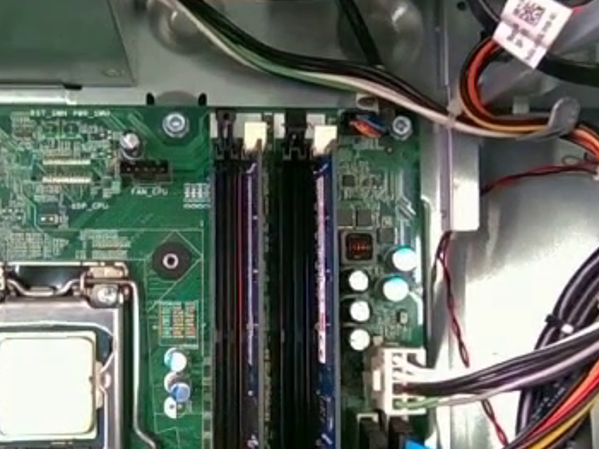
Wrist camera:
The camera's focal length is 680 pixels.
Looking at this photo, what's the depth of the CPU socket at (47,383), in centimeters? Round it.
20 centimeters
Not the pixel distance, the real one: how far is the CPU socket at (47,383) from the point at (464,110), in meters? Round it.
0.15 meters
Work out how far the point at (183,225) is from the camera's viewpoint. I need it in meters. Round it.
0.21 meters
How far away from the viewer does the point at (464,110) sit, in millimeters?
209 millimeters
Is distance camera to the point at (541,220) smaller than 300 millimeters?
Yes
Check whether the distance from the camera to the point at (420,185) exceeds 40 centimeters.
No
